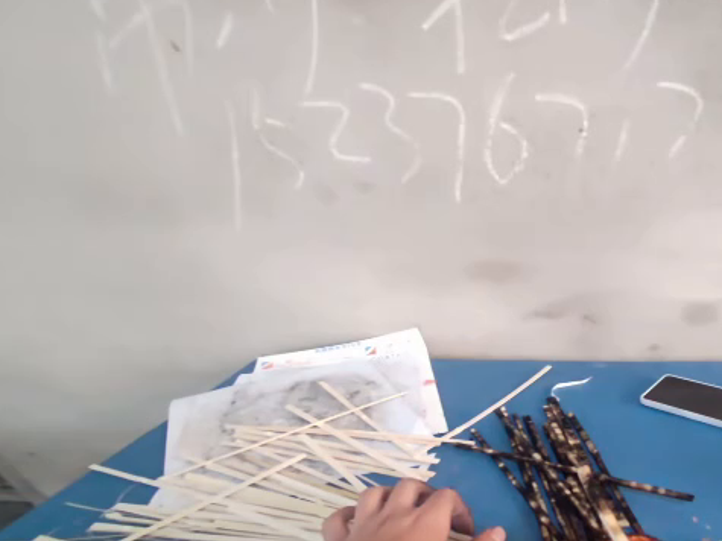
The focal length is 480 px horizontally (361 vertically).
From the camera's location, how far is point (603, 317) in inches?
22.74

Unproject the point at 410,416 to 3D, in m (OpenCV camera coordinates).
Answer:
(0.047, 0.207, 0.506)

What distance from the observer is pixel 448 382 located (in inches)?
23.13

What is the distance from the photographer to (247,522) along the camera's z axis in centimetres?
38.1

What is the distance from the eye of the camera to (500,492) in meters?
0.347

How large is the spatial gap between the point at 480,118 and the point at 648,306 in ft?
1.156

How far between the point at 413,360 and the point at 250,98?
0.435 meters

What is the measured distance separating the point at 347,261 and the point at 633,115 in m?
0.412

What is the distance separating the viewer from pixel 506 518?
1.035 ft

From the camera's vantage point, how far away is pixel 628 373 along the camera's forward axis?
1.696ft

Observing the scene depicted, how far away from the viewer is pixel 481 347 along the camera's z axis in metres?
0.664

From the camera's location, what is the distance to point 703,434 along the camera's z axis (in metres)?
0.359

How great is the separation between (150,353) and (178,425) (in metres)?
0.315

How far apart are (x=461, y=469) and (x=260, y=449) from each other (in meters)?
0.205

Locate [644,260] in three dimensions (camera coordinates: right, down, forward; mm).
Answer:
(337, -27, 527)

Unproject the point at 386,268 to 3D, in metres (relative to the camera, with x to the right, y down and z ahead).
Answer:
(0.036, -0.004, 0.671)

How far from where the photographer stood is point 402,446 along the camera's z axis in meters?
0.447
